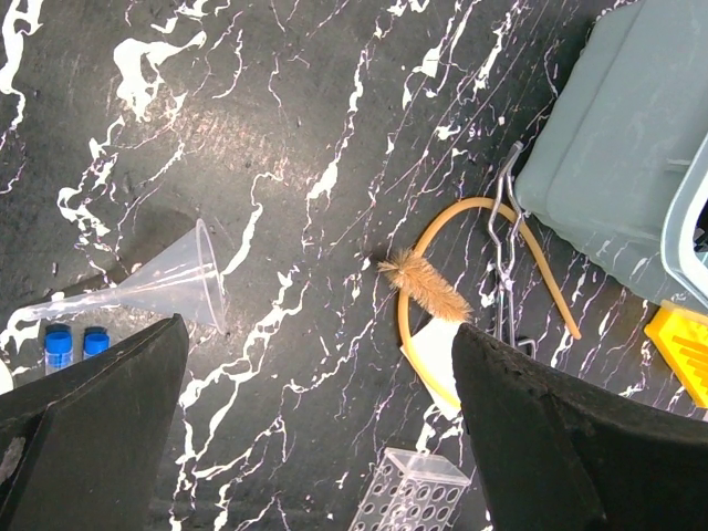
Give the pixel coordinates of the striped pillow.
I'd need a view that shows the striped pillow, and this one doesn't.

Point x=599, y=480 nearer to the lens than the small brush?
yes

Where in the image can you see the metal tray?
There isn't a metal tray in this view.

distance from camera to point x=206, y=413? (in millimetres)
312 mm, roughly.

